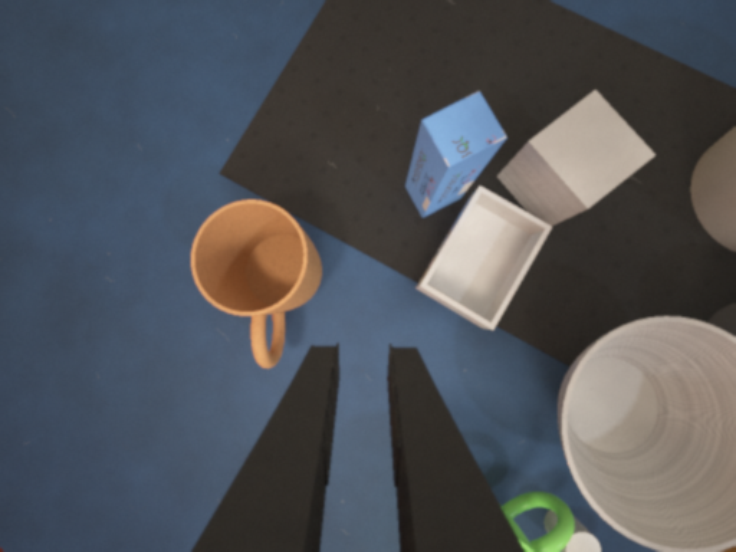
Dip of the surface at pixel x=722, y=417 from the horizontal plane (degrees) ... 62 degrees
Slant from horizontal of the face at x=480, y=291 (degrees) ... 0 degrees
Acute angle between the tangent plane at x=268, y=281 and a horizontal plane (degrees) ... 0 degrees
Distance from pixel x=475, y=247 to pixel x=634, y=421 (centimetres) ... 19.4 centimeters
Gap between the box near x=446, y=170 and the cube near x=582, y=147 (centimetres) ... 4.0 centimeters
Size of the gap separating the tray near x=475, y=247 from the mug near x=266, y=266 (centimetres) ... 8.3 centimeters
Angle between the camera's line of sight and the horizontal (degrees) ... 84 degrees
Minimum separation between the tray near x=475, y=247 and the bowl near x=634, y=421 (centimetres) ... 5.8 centimeters
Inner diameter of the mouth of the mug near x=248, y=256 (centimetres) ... 7.3 centimeters
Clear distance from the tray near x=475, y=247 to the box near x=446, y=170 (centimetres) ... 0.7 centimeters
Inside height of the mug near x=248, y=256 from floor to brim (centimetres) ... 8.1 centimeters
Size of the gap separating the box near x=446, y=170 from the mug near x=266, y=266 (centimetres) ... 9.6 centimeters
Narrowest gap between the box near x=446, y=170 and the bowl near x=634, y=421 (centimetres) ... 14.1 centimeters
